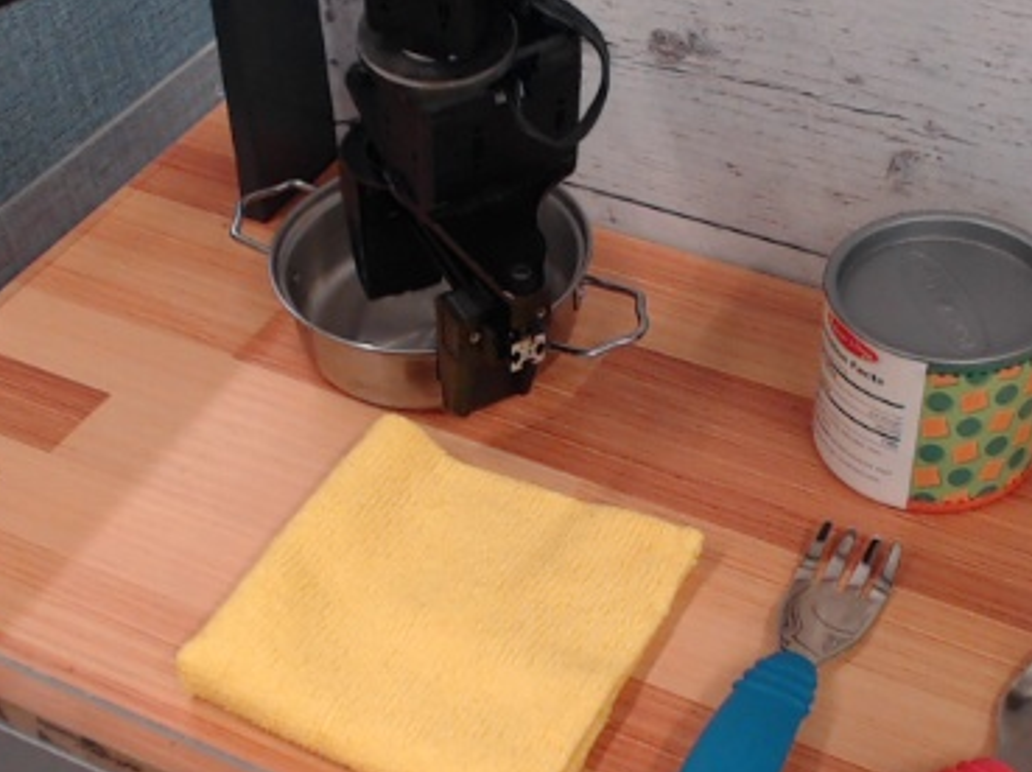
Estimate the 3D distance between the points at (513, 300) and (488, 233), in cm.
2.0
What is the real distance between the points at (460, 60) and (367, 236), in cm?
9.7
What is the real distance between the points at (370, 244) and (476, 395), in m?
0.06
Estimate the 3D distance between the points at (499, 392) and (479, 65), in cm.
10.5
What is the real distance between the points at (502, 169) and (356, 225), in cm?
6.5
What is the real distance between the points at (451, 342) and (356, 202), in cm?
6.0
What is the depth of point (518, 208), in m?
0.45
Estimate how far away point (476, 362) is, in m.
0.46
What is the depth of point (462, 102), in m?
0.42
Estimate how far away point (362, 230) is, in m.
0.50
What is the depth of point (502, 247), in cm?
44.0
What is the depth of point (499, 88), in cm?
42.7
